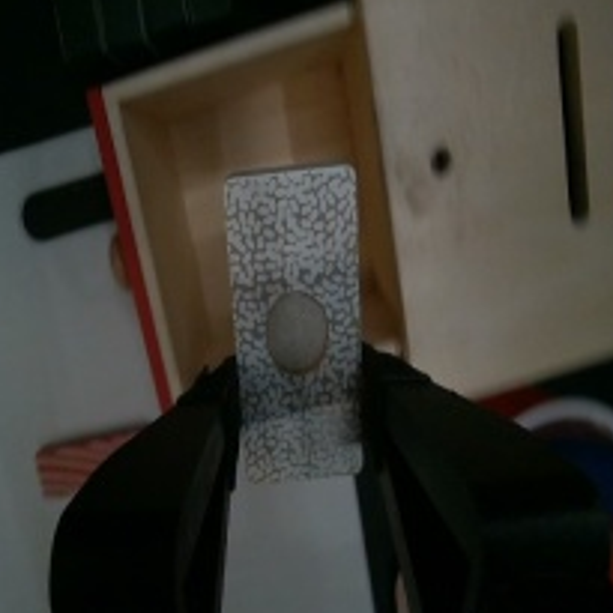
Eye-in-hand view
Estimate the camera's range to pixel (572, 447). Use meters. 0.235
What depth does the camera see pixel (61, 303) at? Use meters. 0.285
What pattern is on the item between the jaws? Irregular pale speckles on grey
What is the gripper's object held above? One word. Box
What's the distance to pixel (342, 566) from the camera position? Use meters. 0.328
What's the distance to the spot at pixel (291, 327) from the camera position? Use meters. 0.132
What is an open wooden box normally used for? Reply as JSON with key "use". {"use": "storing things"}
